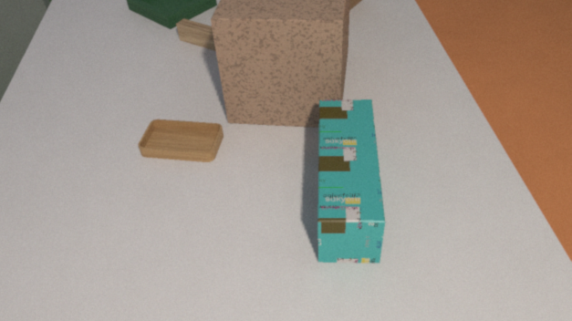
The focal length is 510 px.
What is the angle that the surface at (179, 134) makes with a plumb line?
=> about 90 deg
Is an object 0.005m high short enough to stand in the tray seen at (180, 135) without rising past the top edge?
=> yep
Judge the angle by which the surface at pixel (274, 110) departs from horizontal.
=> about 90 deg
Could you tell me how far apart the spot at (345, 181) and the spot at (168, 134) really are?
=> about 0.181m
